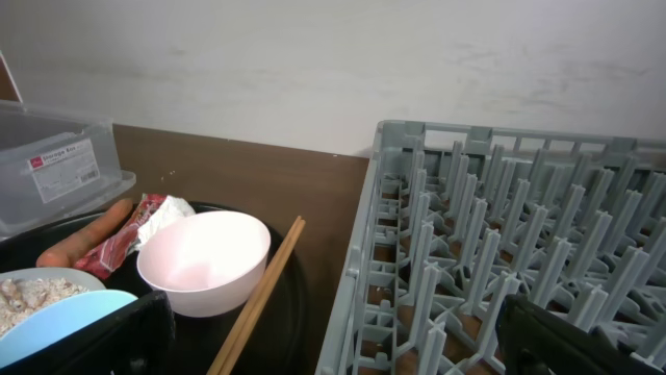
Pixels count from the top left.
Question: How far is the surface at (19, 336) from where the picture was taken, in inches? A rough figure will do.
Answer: 8

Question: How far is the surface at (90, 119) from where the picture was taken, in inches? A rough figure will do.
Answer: 21

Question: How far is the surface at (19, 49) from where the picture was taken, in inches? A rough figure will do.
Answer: 31

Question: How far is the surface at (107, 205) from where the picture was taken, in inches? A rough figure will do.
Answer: 19

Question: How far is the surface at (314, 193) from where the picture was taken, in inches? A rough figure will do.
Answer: 21

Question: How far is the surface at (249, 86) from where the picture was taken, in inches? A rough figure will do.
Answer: 26

